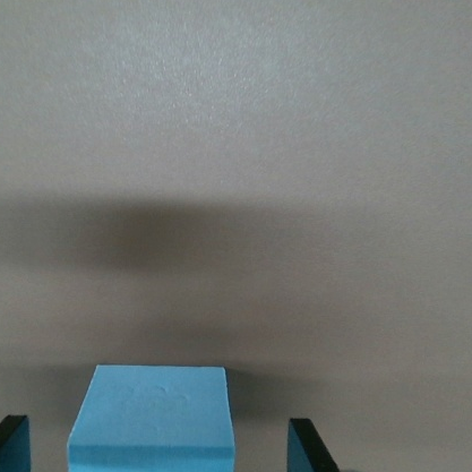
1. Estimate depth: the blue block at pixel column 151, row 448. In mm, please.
146
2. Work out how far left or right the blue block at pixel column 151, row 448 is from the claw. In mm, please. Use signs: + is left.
+2
